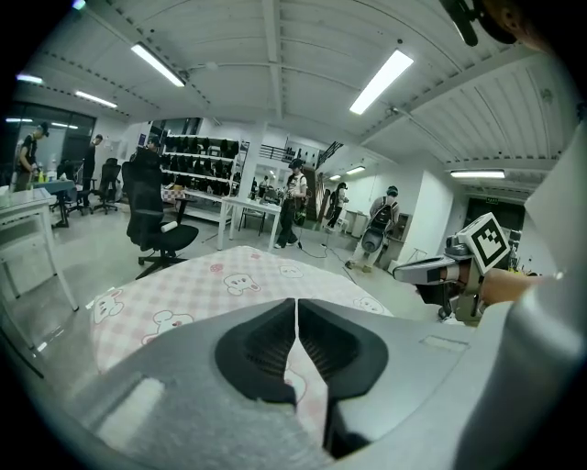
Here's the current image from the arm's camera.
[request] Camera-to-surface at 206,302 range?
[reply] about 0.8 feet
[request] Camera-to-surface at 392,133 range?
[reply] about 7.3 feet
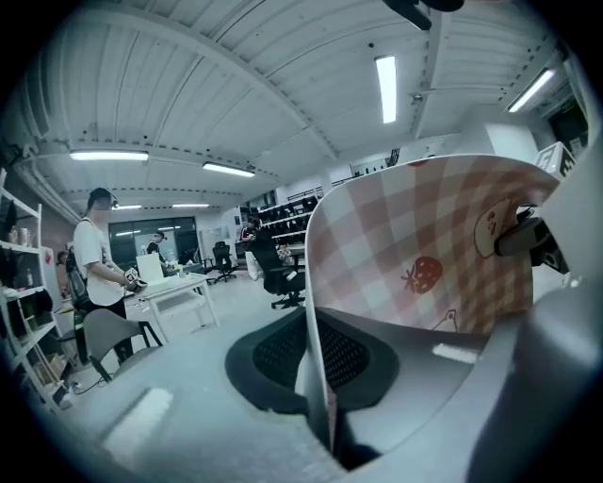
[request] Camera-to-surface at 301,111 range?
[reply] about 6.0 feet
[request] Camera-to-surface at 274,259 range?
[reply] about 5.8 feet
